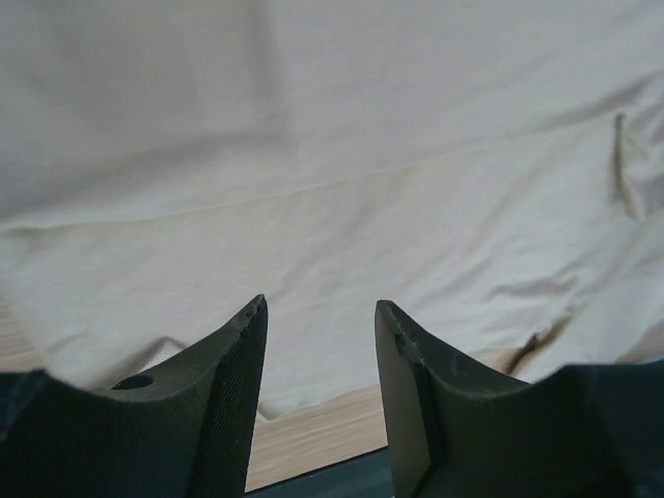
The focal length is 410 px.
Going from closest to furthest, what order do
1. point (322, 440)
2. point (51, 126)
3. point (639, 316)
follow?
point (51, 126) < point (322, 440) < point (639, 316)

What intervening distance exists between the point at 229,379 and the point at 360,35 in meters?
0.186

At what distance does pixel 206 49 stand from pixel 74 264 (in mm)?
138

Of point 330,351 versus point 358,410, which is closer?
point 330,351

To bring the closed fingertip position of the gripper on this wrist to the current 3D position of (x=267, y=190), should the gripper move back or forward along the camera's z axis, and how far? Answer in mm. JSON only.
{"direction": "forward", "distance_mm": 86}

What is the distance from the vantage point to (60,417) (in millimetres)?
37

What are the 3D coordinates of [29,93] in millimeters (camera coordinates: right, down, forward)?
(-134, -69, 178)

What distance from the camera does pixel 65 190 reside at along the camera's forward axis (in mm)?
203

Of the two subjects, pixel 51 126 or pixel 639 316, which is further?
pixel 639 316

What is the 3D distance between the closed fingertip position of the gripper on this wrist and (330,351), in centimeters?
19.0

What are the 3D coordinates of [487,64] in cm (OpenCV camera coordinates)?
(8.9, -10.8, 23.5)

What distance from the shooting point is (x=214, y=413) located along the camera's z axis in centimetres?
7.4

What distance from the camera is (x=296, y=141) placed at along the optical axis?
225 mm

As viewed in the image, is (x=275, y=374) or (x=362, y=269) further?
(x=275, y=374)

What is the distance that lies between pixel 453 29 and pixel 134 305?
0.245m

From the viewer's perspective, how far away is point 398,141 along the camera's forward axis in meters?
0.244

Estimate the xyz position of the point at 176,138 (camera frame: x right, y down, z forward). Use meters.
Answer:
(-0.079, -0.057, 0.206)

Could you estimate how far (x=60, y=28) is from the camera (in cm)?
16.9

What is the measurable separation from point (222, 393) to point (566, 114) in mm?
288

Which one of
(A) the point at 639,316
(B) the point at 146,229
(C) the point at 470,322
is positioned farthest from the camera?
(A) the point at 639,316

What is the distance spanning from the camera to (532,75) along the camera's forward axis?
0.247m

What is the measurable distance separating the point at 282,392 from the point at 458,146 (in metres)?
0.235

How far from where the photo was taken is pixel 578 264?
365 millimetres

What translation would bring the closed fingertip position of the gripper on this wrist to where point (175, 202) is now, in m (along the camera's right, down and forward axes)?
(-0.083, -0.045, 0.074)

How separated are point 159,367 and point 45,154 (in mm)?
164

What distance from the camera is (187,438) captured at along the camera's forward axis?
0.059 metres

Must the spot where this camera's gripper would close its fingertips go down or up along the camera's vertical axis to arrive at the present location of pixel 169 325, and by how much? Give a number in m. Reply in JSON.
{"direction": "down", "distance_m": 0.030}
